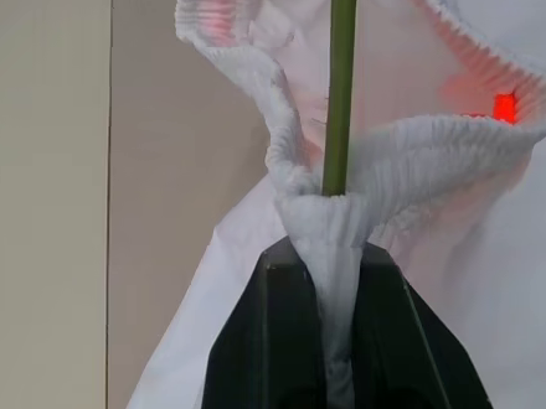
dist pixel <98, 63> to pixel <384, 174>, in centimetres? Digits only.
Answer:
33.9
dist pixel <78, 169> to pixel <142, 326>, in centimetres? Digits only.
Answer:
13.4
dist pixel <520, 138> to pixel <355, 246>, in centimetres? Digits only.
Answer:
4.5
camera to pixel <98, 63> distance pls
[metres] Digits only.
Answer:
0.370
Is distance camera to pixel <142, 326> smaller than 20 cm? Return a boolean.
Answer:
false
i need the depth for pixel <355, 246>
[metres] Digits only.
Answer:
0.071
